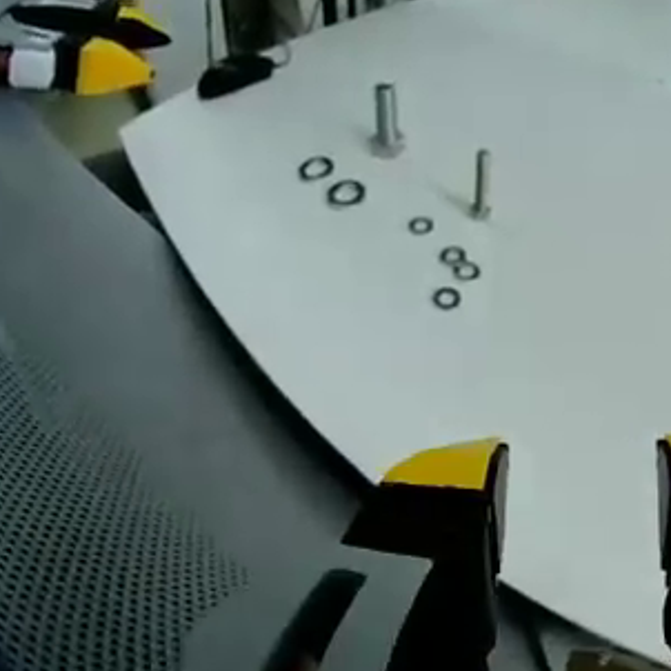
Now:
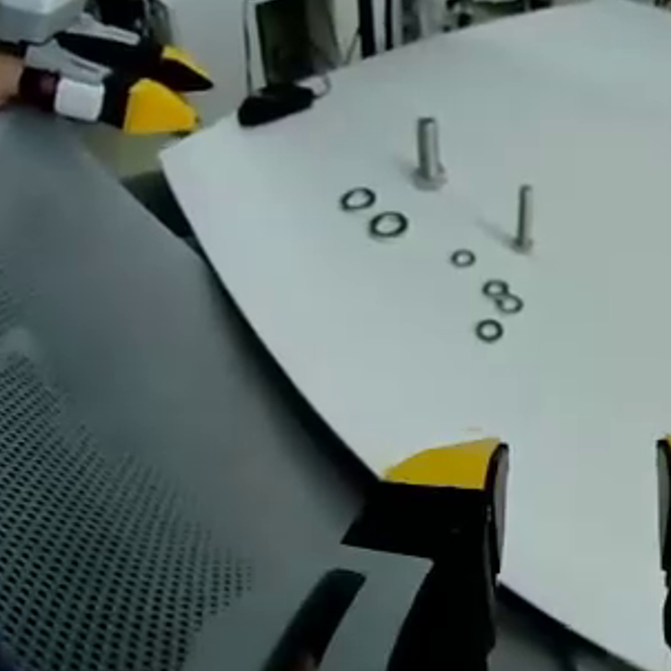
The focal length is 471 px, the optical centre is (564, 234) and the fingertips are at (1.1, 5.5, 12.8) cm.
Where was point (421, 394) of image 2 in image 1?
[379, 366]
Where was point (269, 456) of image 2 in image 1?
[234, 437]
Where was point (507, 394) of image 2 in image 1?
[466, 366]
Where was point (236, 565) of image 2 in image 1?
[210, 552]
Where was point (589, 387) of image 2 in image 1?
[549, 357]
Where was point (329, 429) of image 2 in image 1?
[292, 407]
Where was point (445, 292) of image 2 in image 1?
[401, 260]
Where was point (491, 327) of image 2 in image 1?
[448, 295]
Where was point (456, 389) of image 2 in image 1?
[414, 362]
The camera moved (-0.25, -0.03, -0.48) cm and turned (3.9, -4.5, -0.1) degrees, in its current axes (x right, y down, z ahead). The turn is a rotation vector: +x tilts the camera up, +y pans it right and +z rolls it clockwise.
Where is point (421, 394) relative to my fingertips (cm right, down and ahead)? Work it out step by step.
Same point in image 1: (379, 366)
Lens distortion: too large to triangulate
Estimated depth ≈ 27.8 cm
Right of the camera ≈ -9.2 cm
Down from the camera ≈ 10.2 cm
Offset = (right, down, depth) − fingertips = (-9.2, 10.2, 27.8) − (1.1, 5.5, 12.8) = (-10.3, 4.7, 15.0) cm
If I closed now, would that point be between the fingertips? no
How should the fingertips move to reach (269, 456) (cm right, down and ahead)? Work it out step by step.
Same point in image 1: (234, 437)
Lens distortion: too large to triangulate
Estimated depth ≈ 22.9 cm
Right of the camera ≈ -18.6 cm
Down from the camera ≈ 14.0 cm
Offset = (right, down, depth) − fingertips = (-18.6, 14.0, 22.9) − (1.1, 5.5, 12.8) = (-19.7, 8.5, 10.1) cm
If I closed now, would that point be between the fingertips? no
